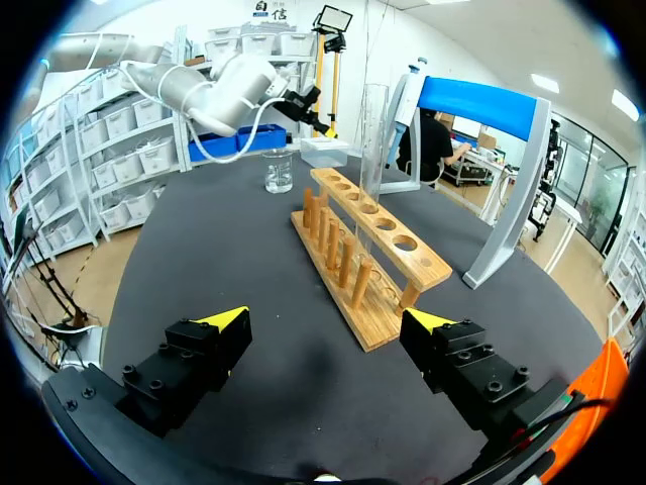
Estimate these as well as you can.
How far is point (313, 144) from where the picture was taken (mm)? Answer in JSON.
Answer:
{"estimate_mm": 552}
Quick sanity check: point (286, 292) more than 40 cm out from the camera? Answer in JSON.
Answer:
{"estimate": false}
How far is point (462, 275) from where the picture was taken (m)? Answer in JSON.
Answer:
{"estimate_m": 0.257}
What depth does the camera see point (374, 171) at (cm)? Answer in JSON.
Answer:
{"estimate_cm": 19.1}
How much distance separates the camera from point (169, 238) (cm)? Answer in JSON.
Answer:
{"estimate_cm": 29.3}
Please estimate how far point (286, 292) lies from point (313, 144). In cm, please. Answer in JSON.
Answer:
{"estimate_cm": 44.9}
